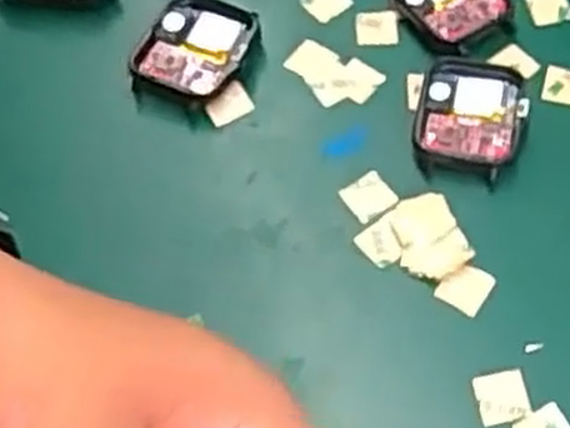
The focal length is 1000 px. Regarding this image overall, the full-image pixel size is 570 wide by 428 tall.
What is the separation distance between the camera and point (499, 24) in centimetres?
36.8

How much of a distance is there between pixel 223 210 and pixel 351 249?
0.046m

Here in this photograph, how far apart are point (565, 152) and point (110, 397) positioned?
19.2cm

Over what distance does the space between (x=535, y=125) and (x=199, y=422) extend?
0.579 ft

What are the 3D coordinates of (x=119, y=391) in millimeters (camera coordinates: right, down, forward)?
(-35, 39, 227)

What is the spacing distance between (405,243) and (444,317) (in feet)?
0.093

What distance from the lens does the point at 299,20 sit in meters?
0.386

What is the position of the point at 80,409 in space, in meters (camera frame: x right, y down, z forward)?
(-0.043, 0.042, 0.222)

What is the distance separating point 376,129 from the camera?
358 mm

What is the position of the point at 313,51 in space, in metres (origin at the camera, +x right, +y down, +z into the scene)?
(0.012, -0.061, 0.377)

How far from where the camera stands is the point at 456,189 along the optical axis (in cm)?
34.0

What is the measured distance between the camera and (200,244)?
0.341 metres

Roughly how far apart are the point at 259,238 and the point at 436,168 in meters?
0.066

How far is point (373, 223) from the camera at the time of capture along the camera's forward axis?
1.104 feet

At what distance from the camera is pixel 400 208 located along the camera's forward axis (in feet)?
1.107

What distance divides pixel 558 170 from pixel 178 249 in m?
0.133

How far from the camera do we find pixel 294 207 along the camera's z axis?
34.5 centimetres

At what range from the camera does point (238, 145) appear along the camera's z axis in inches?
14.15
